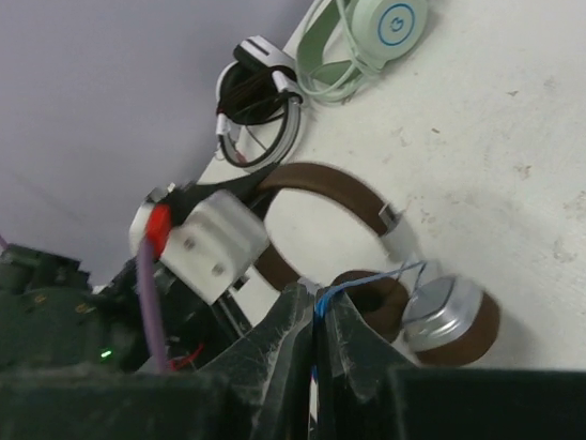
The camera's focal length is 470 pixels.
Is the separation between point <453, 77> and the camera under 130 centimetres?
yep
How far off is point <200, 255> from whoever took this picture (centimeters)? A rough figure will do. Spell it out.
twenty-five centimetres
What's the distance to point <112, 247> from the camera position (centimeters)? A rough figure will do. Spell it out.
ninety centimetres
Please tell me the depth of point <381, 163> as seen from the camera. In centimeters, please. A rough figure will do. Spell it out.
fifty-eight centimetres
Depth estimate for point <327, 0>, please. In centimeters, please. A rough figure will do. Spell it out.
sixty-nine centimetres
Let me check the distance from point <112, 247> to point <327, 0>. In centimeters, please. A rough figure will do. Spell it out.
fifty-nine centimetres
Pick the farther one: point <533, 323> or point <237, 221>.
point <533, 323>
